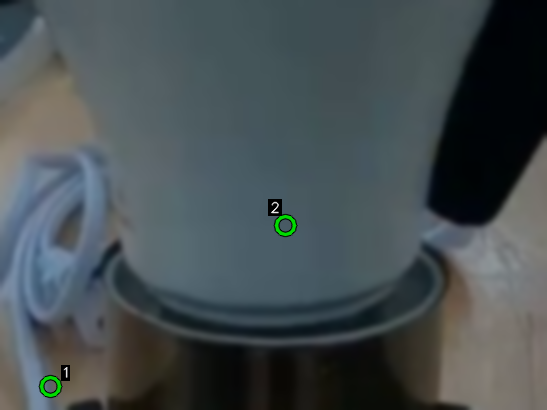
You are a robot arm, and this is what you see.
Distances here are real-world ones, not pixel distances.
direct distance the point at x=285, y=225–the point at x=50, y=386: 0.15 m
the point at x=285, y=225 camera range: 0.08 m
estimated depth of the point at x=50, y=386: 0.21 m
